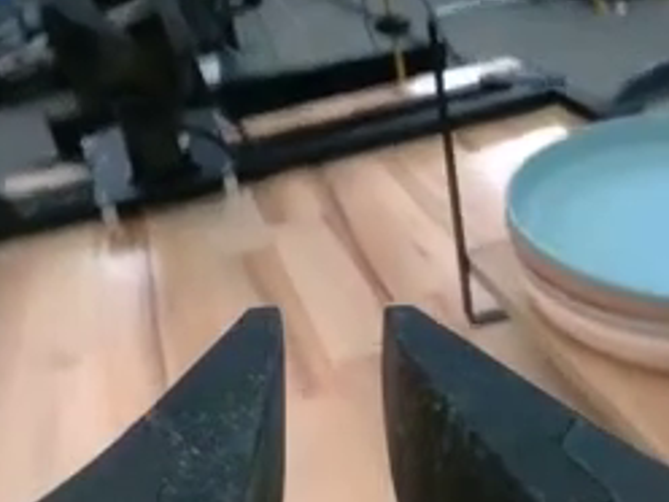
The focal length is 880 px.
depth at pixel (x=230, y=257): 64 cm.
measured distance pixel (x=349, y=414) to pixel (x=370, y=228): 22 cm.
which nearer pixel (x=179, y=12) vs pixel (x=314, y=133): Pixel (x=179, y=12).
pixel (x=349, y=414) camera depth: 46 cm.
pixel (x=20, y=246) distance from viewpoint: 73 cm.
